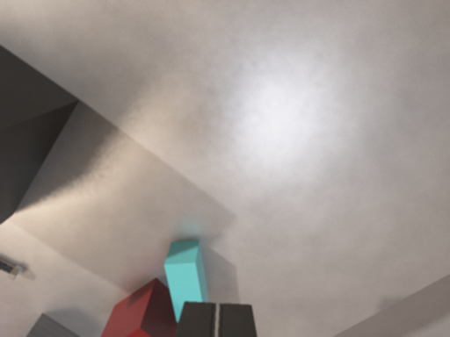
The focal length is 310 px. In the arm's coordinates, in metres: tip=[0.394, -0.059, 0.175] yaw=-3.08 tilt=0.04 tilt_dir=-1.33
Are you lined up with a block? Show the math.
Block: at (185, 274)
Spot straight below the gripper: (225, 179)
Offset right in the picture ≈ -0.024 m
Offset up in the picture ≈ -0.062 m
Picture right, in the arm's axes = (cos(yaw), sin(yaw)) = (cos(-3.08), sin(-3.08)) = (-0.998, -0.062)
Picture up, in the arm's axes = (-sin(yaw), cos(yaw)) = (0.062, -0.998)
Move = offset right * picture right + offset up * picture up = -0.024 * (-0.998, -0.062) + (-0.062) * (0.062, -0.998) = (0.020, 0.063) m
New position = tip + move = (0.394, -0.059) + (0.020, 0.063) = (0.414, 0.004) m
Distance to move = sqrt(0.020^2 + 0.063^2) = 0.066 m
Lined up (within 0.02 m)? 0.066 >= 0.02, so no
